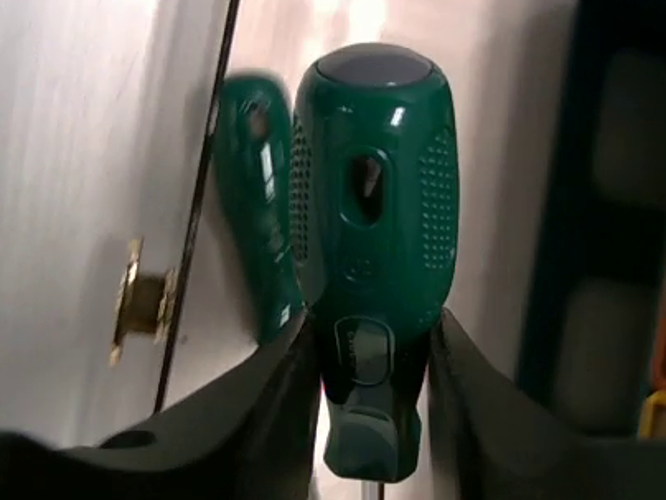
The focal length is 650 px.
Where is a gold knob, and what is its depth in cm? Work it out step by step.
Pixel: (144, 301)
Edge pixels: (117, 300), (174, 308)
Span in pixels = √((174 - 117)² + (308 - 300)²) = 58 px
True span ≈ 1.6 cm
Distance from the camera = focal length × true span / span in pixels = 650 × 1.6 / 58 = 17.9 cm
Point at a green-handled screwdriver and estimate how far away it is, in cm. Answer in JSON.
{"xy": [375, 136], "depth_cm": 10.2}
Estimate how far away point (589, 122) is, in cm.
29.5
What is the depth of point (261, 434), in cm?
7.9
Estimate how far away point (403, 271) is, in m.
0.114
